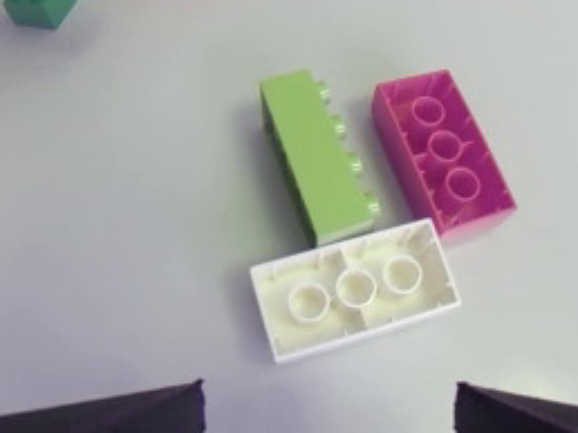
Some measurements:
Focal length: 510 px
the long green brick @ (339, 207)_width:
2 centimetres
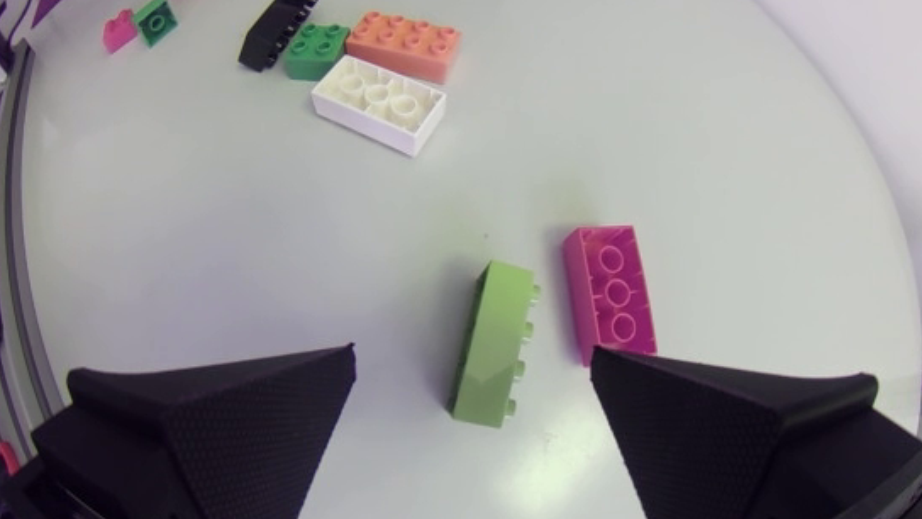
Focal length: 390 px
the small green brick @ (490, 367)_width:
2 centimetres
